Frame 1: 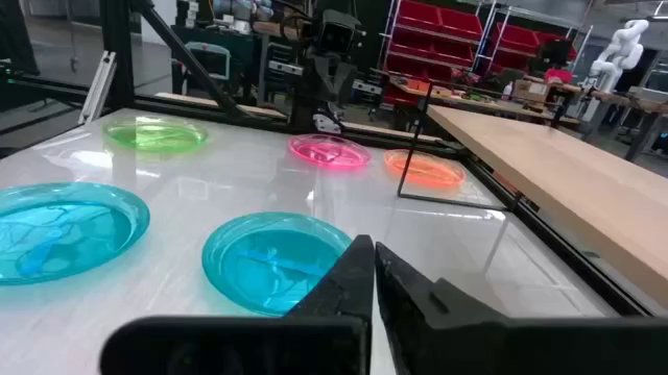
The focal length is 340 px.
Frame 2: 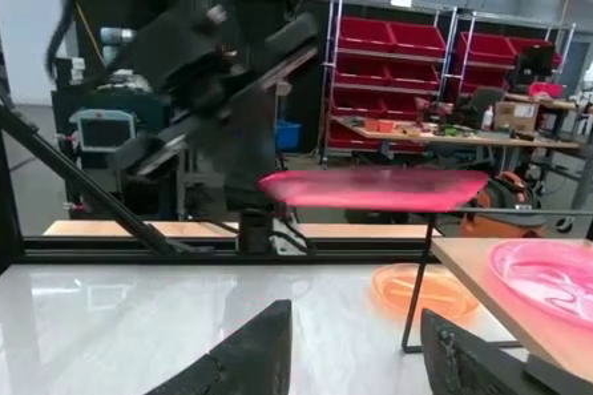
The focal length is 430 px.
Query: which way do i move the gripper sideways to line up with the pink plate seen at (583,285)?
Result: right
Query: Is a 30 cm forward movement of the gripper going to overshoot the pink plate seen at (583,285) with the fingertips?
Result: yep
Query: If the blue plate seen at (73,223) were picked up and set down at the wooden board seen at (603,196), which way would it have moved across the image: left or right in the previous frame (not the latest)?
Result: right
